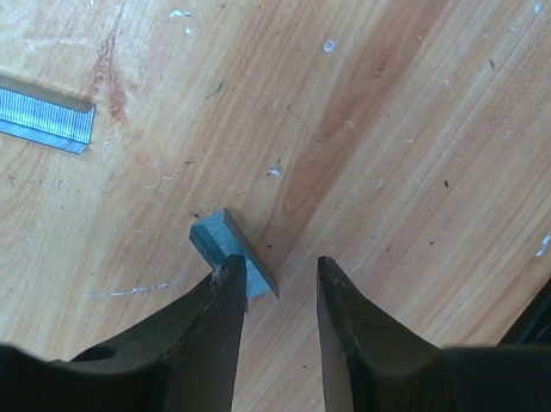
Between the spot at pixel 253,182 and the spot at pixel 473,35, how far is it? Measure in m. 0.075 meters
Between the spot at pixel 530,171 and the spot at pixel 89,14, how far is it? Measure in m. 0.136 meters
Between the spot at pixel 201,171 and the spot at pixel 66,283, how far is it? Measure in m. 0.063 meters
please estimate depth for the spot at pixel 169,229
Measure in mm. 150 millimeters
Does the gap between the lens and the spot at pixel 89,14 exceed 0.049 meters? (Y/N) Y
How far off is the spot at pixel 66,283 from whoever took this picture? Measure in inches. 6.3 inches
